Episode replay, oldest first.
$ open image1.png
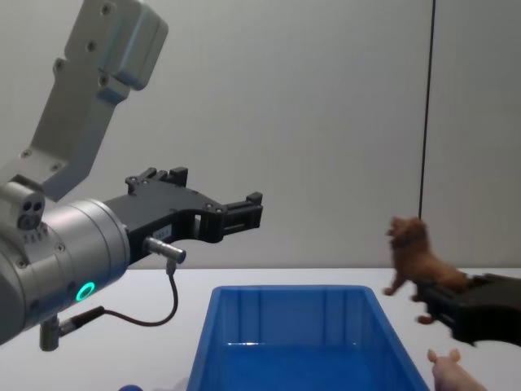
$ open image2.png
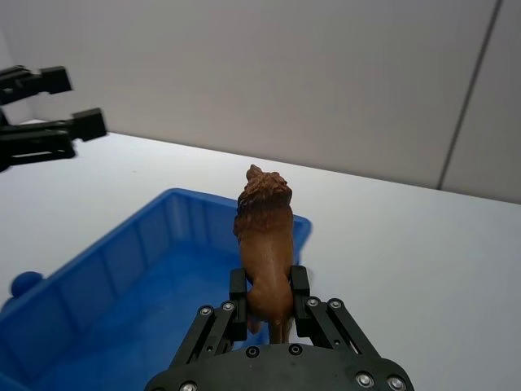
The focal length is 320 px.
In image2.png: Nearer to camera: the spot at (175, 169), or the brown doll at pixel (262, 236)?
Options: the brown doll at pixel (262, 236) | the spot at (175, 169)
the brown doll at pixel (262, 236)
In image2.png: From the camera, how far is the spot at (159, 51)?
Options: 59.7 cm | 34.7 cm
59.7 cm
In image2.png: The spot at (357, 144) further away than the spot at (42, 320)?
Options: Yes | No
Yes
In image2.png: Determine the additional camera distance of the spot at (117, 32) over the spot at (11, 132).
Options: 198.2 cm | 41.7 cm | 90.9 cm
41.7 cm
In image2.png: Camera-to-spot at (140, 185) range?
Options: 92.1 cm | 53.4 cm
53.4 cm
